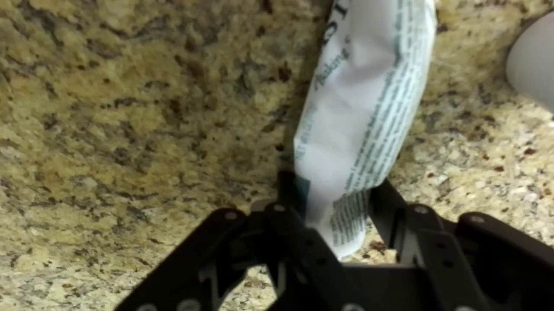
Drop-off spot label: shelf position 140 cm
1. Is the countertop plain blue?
No, it's speckled tan and brown.
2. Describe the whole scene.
A black gripper reaches in from the bottom edge around the end of a long, white wrapped item with small print on it. The surface below is speckled in tan, brown and grey, like granite. Part of a smooth, rounded white object shows at the right edge.
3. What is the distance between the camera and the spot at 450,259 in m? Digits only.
0.090
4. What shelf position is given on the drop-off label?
140 cm
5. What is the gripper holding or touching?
A white packet with printed text.
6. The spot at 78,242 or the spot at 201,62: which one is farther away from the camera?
spot at 78,242
